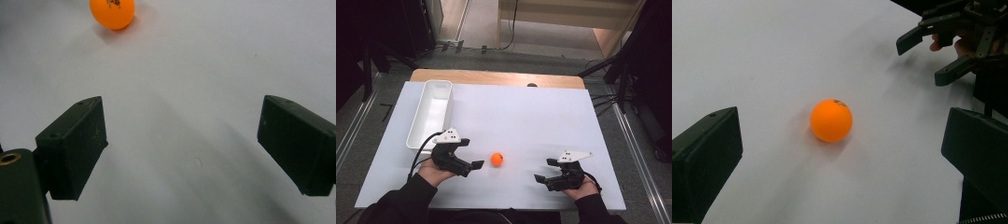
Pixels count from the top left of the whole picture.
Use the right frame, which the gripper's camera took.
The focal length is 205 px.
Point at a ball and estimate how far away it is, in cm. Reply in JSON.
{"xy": [831, 120], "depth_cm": 17.7}
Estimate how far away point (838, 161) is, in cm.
19.3
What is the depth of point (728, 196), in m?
0.153
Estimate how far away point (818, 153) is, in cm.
19.2
